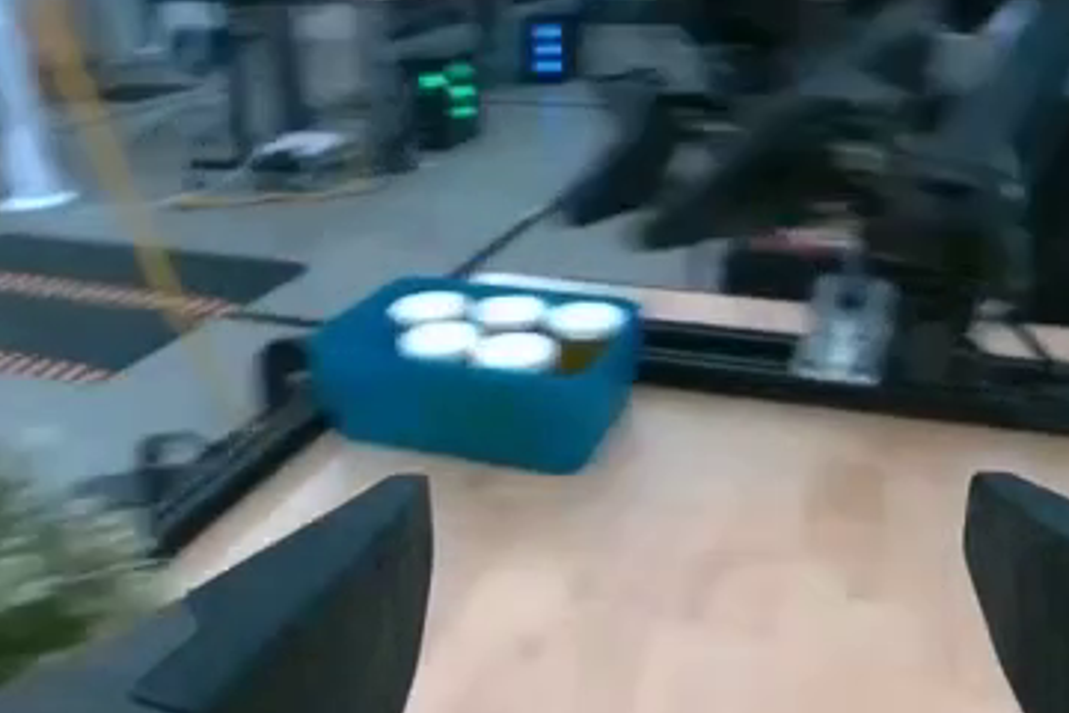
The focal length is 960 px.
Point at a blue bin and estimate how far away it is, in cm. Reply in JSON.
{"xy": [494, 417], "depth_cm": 55.3}
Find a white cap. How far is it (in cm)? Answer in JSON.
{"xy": [512, 349], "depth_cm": 56.4}
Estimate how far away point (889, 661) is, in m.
0.416
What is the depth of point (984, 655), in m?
0.419
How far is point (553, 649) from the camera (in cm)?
42.7
